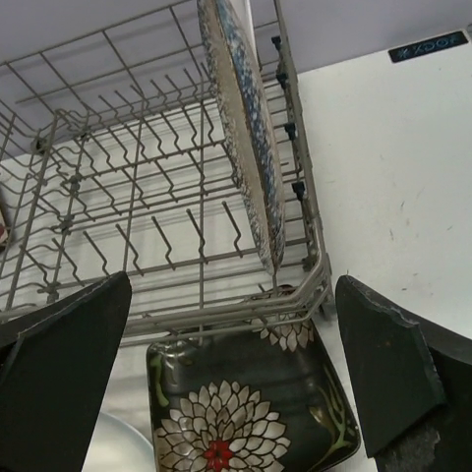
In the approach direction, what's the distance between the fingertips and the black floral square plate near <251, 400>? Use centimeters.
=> approximately 4.1 centimeters
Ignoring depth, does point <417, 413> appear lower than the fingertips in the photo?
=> yes
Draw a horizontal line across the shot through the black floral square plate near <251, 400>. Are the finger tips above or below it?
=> above
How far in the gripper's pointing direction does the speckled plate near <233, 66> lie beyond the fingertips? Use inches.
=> approximately 5.8 inches
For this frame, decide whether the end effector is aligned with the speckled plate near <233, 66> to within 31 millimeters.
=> yes
